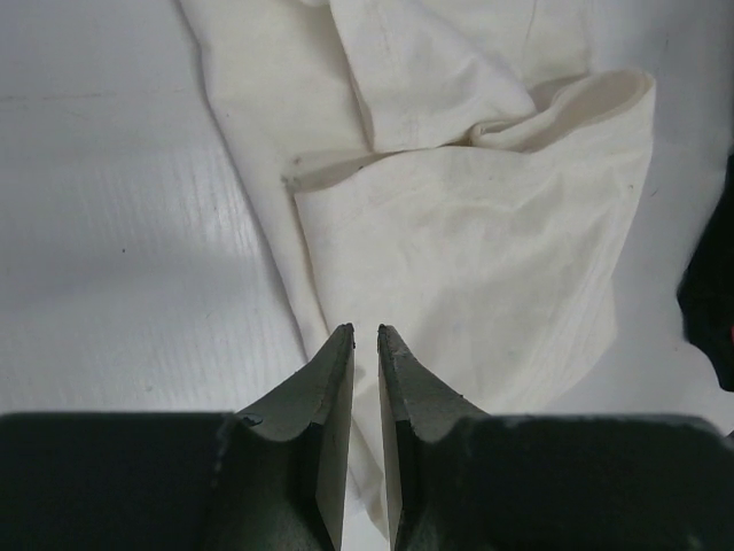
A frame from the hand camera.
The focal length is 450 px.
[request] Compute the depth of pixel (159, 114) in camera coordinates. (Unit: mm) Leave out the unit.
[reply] 170
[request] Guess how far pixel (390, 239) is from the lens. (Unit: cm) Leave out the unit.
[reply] 22.4
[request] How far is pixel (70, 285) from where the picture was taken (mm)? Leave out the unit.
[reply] 167
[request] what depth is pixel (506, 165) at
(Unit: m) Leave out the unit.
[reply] 0.223
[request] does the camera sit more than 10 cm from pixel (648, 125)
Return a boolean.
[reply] True
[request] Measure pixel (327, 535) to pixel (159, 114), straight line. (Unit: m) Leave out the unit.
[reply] 0.159
